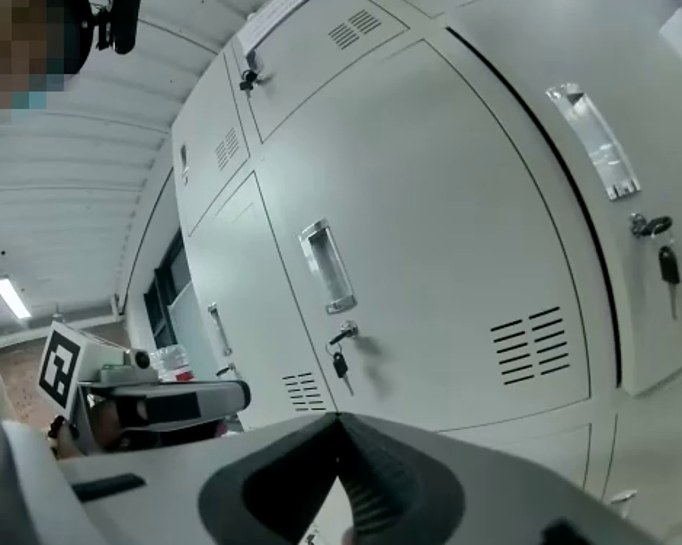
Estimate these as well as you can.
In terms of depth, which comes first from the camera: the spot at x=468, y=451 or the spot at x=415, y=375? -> the spot at x=468, y=451
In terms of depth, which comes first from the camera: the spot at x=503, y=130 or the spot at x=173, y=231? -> the spot at x=503, y=130
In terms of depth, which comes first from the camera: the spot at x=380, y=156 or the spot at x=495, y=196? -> the spot at x=495, y=196
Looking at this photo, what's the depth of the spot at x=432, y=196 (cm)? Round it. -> 20 centimeters
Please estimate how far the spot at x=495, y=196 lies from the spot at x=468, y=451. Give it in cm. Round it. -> 20 centimeters
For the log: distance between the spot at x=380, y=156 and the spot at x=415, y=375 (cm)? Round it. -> 24 centimeters
